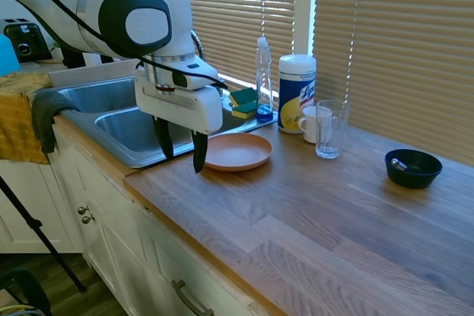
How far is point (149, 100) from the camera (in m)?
0.633
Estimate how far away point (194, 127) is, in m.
0.590
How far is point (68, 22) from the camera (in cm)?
46.1
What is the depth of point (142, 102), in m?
0.648
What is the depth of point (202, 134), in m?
0.610
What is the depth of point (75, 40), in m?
0.478
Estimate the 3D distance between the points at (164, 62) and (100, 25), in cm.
11.7
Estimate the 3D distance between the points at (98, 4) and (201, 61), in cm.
18.0
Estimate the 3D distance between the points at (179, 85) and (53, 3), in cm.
19.3
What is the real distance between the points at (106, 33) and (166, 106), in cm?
18.6
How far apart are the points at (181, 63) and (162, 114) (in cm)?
12.0
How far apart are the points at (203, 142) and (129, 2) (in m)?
0.257
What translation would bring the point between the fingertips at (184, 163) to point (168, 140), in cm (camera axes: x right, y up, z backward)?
-3.2, 4.8, 0.2
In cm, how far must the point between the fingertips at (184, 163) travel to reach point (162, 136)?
6.8
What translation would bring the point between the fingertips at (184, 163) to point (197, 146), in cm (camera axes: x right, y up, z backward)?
4.0, 2.8, 6.7
